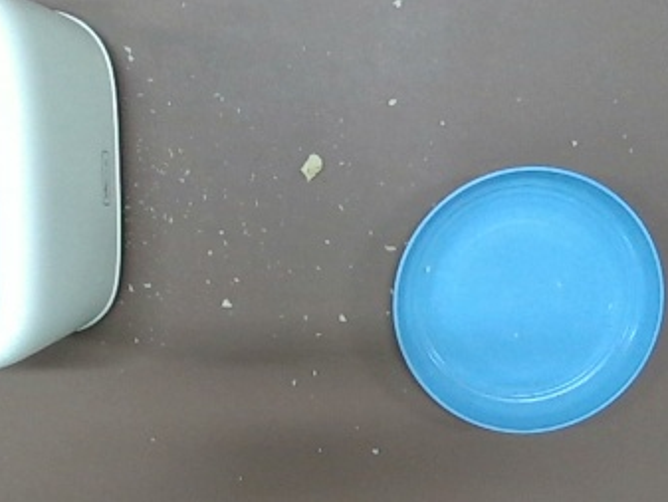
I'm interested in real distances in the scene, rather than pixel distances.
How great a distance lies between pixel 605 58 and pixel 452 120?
0.12 metres

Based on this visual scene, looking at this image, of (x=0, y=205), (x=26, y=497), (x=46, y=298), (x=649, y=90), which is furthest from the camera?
(x=26, y=497)

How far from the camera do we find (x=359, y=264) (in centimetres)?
58.1

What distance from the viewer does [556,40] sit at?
0.56 meters

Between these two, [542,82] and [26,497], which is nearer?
[542,82]

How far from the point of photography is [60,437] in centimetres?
60.3

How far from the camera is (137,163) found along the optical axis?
57.7 centimetres

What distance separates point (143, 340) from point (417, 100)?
10.83 inches

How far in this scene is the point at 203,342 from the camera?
59.1 centimetres

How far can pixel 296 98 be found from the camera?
1.865ft

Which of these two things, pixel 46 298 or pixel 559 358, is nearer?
pixel 46 298

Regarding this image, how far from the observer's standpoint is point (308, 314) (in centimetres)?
58.7

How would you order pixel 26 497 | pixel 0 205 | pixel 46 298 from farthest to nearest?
pixel 26 497 → pixel 46 298 → pixel 0 205

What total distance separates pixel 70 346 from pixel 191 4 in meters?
0.27

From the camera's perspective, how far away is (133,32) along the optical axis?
0.57 m

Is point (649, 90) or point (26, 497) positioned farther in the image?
point (26, 497)

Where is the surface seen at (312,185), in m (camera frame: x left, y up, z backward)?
(0.016, 0.048, -0.575)

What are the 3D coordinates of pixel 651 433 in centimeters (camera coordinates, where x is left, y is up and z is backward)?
(-24.9, -14.3, -59.0)

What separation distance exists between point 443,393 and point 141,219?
0.859 ft

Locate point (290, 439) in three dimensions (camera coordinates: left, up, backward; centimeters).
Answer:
(3.4, -14.8, -59.8)

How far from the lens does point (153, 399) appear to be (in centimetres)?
59.8

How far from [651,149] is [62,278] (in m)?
0.42

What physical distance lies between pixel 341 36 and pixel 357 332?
0.716ft
